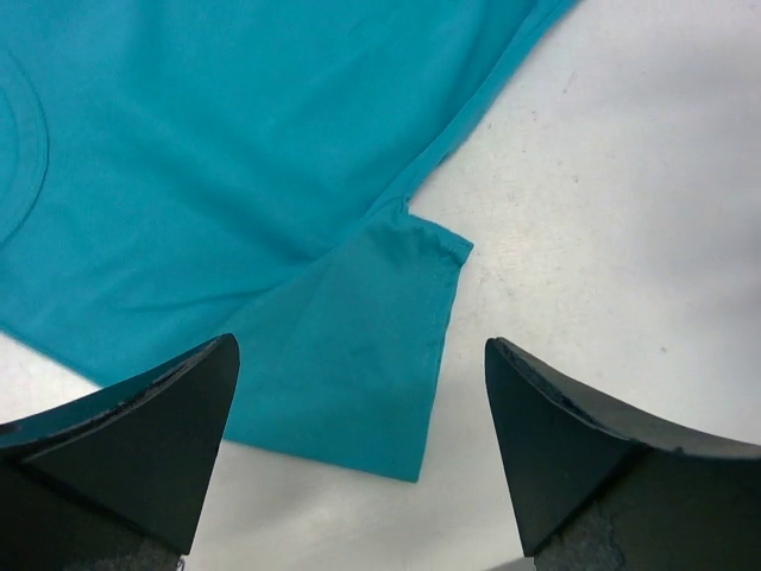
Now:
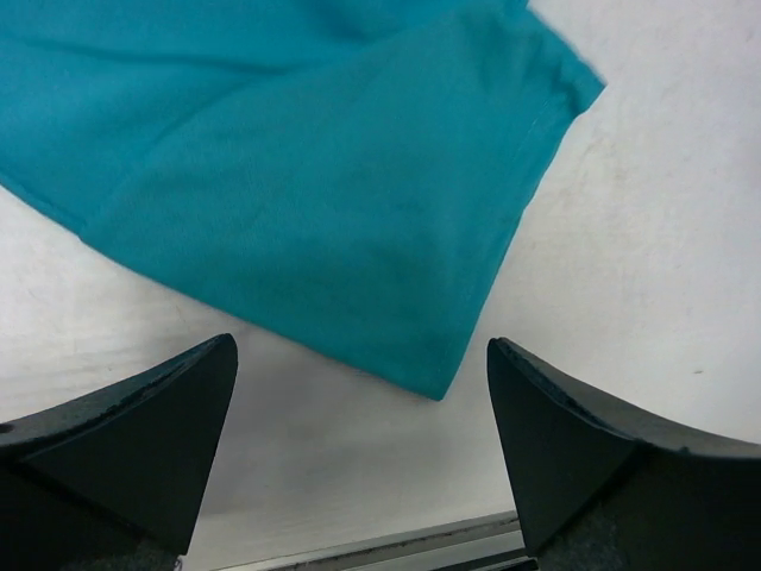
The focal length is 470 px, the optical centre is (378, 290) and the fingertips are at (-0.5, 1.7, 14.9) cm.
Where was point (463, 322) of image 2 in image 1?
[419, 419]
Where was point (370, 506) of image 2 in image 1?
out of view
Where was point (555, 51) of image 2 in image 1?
[433, 234]
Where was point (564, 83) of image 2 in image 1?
[445, 250]
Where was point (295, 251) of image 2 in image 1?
[292, 396]
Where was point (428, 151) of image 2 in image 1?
[367, 313]
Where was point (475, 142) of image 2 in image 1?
[396, 300]
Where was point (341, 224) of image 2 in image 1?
[320, 372]
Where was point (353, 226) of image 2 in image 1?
[328, 371]
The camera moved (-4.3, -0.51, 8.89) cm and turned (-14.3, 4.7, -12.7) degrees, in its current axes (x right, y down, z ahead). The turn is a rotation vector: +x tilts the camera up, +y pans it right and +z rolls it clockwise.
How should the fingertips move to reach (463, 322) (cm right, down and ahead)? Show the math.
Same point in image 1: (419, 419)
Lens distortion: small
With the camera's turn undone = (419, 419) rotated by (14.3, -4.7, 12.7) degrees = (364, 301)
Parallax in x = 364 − 463 = -99 px
Pixels from centre = 364 − 378 = -14 px
Depth = (focal length × move right − pixels from centre × move ahead) ÷ parallax = (470 × (-4.3) − (-14) × 8.89) ÷ (-99) = (-2021 − (-124.46)) ÷ (-99) = -1896.54 ÷ (-99) = 19.2 cm
Right of the camera = (x − centre x) × depth ÷ focal length = (463 − 378) × 19.2 ÷ 470 = 3.5 cm
Down from the camera = (y − centre y) × depth ÷ focal length = (322 − 290) × 19.2 ÷ 470 = 1.3 cm
From the fingertips = (right, down, depth) − fingertips = (3.5, 1.3, 19.2) − (-0.5, 1.7, 14.9) = (4.0, -0.4, 4.3) cm
Between the fingers? no
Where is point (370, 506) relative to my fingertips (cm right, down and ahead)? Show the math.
Same point in image 1: out of view, so can't triangulate
Estimated depth ≈ 19.2 cm
Right of the camera = (x − centre x) × depth ÷ focal length = (370 − 378) × 19.2 ÷ 470 = -0.3 cm
Down from the camera = (y − centre y) × depth ÷ focal length = (506 − 290) × 19.2 ÷ 470 = 8.8 cm
From the fingertips = (right, down, depth) − fingertips = (-0.3, 8.8, 19.2) − (-0.5, 1.7, 14.9) = (0.2, 7.1, 4.3) cm
Between the fingers? no
